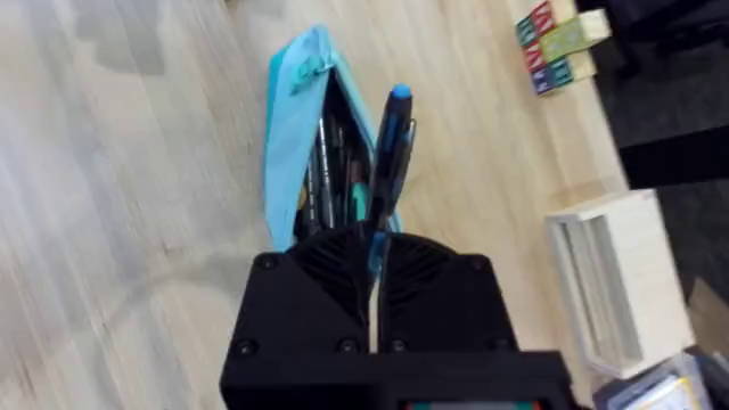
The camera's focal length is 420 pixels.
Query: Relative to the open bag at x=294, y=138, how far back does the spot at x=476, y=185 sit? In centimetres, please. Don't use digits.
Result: Fourteen centimetres
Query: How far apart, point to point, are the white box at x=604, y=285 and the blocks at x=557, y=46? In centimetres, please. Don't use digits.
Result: Twenty-seven centimetres
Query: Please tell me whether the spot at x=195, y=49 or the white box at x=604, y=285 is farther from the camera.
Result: The white box at x=604, y=285
